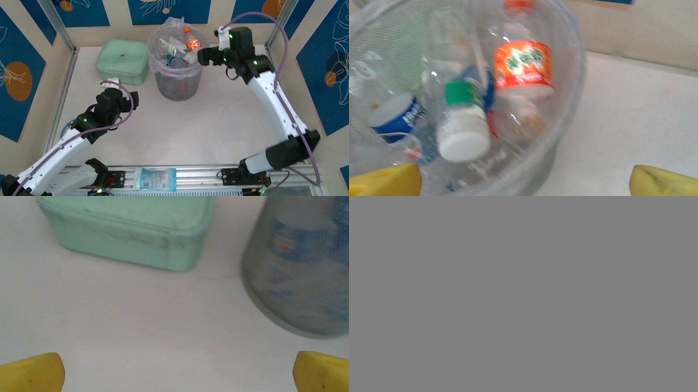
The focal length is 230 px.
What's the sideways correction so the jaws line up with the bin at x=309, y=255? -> Right: 0.135 meters
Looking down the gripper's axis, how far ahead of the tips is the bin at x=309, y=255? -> Roughly 0.152 meters
